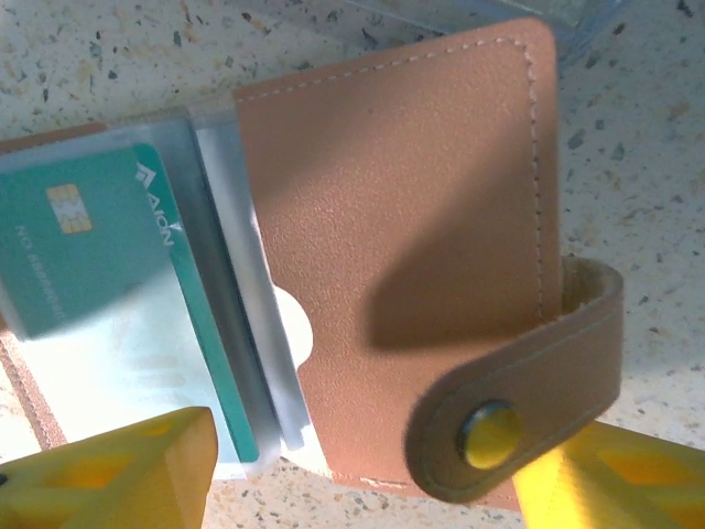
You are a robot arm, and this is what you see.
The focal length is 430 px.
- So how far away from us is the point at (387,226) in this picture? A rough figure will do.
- About 75 mm.
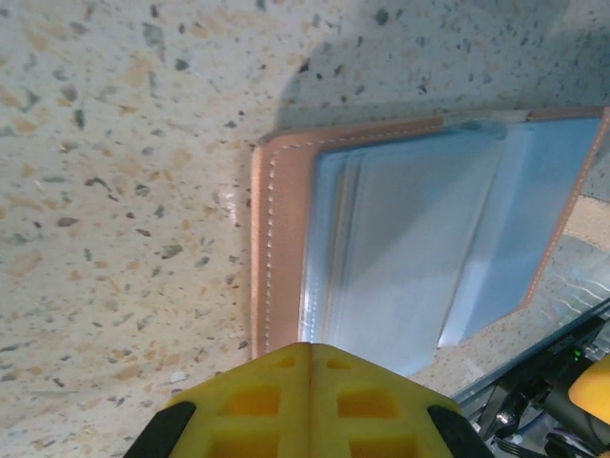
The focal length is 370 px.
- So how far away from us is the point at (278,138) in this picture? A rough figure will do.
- About 80 mm.
